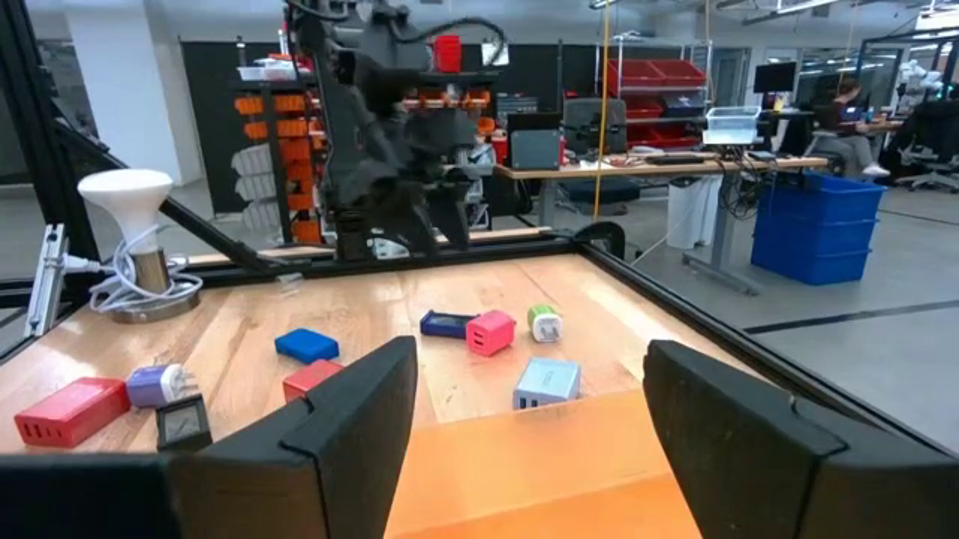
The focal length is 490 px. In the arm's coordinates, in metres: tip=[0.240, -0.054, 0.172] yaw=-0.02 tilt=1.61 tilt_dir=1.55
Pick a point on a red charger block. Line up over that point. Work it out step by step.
Red charger block: pixel (78, 410)
Where the gripper would land: below the picture
Error right in the picture ≈ -0.321 m
Error up in the picture ≈ 0.218 m
Picture right, in the arm's axes = (cos(yaw), sin(yaw)) = (cos(-0.02), sin(-0.02)) = (1.000, -0.020)
Picture up, in the arm's axes = (-sin(yaw), cos(yaw)) = (0.020, 1.000)
Move = error right · picture right + error up · picture up = -0.321 · (1.000, -0.020) + 0.218 · (0.020, 1.000) = (-0.317, 0.224) m
Goal = tip + move = (0.240, -0.054) + (-0.317, 0.224) = (-0.077, 0.170) m
Length of the move = √((-0.317)² + 0.224²) = 0.388 m
Already lined up (within 0.02 m)? 0.388 ≥ 0.02, so no
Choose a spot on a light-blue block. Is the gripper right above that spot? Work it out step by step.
Light-blue block: pixel (547, 384)
Where the gripper would land: below the picture
Error right in the picture ≈ 0.040 m
Error up in the picture ≈ 0.243 m
Picture right, in the arm's axes = (cos(yaw), sin(yaw)) = (cos(-0.02), sin(-0.02)) = (1.000, -0.020)
Picture up, in the arm's axes = (-sin(yaw), cos(yaw)) = (0.020, 1.000)
Move = error right · picture right + error up · picture up = 0.040 · (1.000, -0.020) + 0.243 · (0.020, 1.000) = (0.045, 0.242) m
Goal = tip + move = (0.240, -0.054) + (0.045, 0.242) = (0.285, 0.188) m
Length of the move = √(0.045² + 0.242²) = 0.246 m
Lined up (within 0.02 m)? 0.246 ≥ 0.02, so no
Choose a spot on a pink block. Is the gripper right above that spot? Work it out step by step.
Pink block: pixel (490, 327)
Where the gripper would land: below the picture
Error right in the picture ≈ -0.004 m
Error up in the picture ≈ 0.337 m
Picture right, in the arm's axes = (cos(yaw), sin(yaw)) = (cos(-0.02), sin(-0.02)) = (1.000, -0.020)
Picture up, in the arm's axes = (-sin(yaw), cos(yaw)) = (0.020, 1.000)
Move = error right · picture right + error up · picture up = -0.004 · (1.000, -0.020) + 0.337 · (0.020, 1.000) = (0.003, 0.337) m
Goal = tip + move = (0.240, -0.054) + (0.003, 0.337) = (0.243, 0.283) m
Length of the move = √(0.003² + 0.337²) = 0.337 m
Lined up (within 0.02 m)? 0.337 ≥ 0.02, so no
